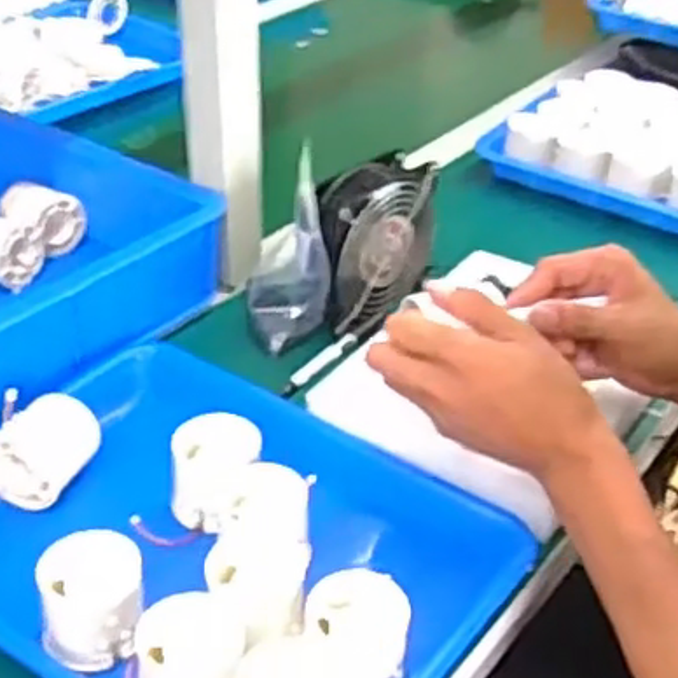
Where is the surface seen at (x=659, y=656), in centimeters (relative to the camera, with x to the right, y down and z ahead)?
(17.1, 16.9, 57.0)

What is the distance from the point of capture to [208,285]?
862mm

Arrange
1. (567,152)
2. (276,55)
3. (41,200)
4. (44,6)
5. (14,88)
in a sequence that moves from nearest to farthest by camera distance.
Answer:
(41,200) < (567,152) < (14,88) < (44,6) < (276,55)

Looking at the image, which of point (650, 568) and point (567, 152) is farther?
point (567, 152)

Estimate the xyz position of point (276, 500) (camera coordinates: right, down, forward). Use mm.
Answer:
(-36, 94, 623)

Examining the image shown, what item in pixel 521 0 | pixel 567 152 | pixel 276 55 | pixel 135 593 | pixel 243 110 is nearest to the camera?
pixel 135 593

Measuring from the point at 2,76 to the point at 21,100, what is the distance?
0.045 meters

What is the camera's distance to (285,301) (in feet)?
2.811

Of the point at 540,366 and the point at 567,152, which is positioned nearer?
the point at 540,366

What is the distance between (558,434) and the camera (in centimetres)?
60.7

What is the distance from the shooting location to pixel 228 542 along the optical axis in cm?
60.7

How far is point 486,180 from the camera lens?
111.2 cm

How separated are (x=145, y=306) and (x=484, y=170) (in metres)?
0.440

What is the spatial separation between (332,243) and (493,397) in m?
0.219

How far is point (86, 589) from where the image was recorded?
572 millimetres

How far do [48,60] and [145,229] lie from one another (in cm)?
48.4

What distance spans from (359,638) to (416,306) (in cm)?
19.8

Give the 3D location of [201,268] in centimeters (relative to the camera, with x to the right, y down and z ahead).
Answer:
(-10.9, -5.6, 84.8)

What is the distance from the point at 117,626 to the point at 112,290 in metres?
0.293

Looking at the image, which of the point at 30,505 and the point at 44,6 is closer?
the point at 30,505

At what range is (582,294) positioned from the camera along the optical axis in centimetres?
69.9

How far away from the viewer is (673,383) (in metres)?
0.704

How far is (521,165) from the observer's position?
106.0 centimetres
